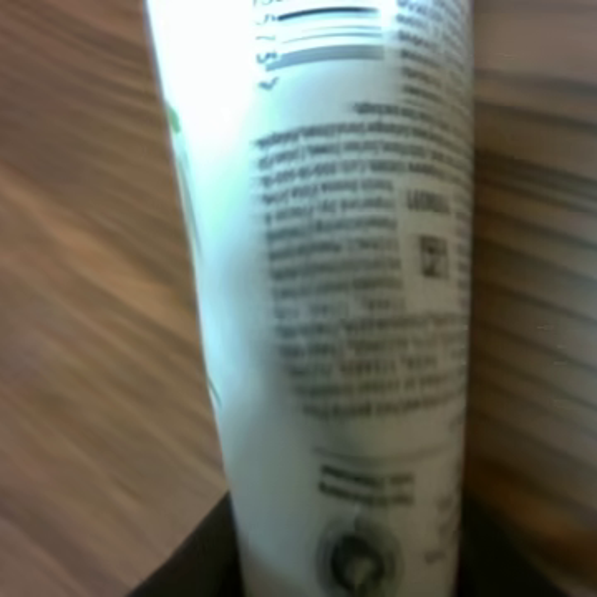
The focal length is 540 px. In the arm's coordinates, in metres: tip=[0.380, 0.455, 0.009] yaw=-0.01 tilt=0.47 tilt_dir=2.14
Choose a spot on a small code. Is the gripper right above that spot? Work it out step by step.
Small code: pixel (327, 32)
Spot straight below the gripper: (348, 493)
Error right in the image ≈ 0.004 m
Error up in the image ≈ 0.068 m
Image right, in the arm's axes = (cos(yaw), sin(yaw)) = (cos(-0.01), sin(-0.01)) = (1.000, -0.010)
Image up, in the arm's axes = (-sin(yaw), cos(yaw)) = (0.010, 1.000)
Move = error right × image right + error up × image up = 0.004 × (1.000, -0.010) + 0.068 × (0.010, 1.000) = (0.005, 0.068) m
New position = tip + move = (0.380, 0.455) + (0.005, 0.068) = (0.385, 0.523) m
Length of the move = √(0.005² + 0.068²) = 0.068 m
Lined up (within 0.02 m)? 0.068 ≥ 0.02, so no
